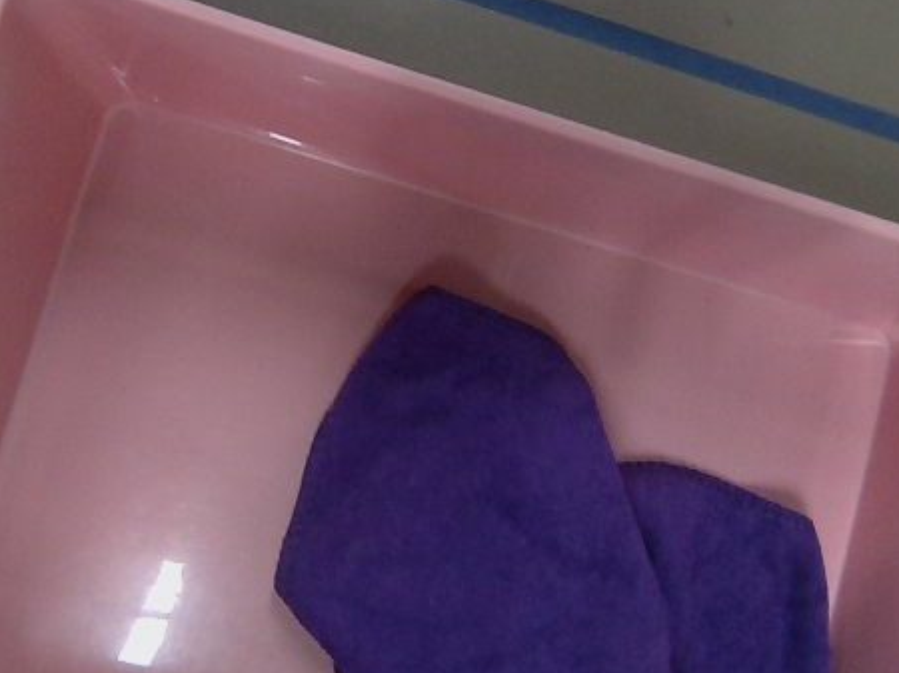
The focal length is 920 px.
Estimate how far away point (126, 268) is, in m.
0.322
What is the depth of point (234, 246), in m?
0.326
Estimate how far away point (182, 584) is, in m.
0.317
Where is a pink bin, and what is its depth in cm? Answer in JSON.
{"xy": [42, 46], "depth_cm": 25.4}
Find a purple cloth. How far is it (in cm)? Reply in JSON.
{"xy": [500, 526], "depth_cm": 31.7}
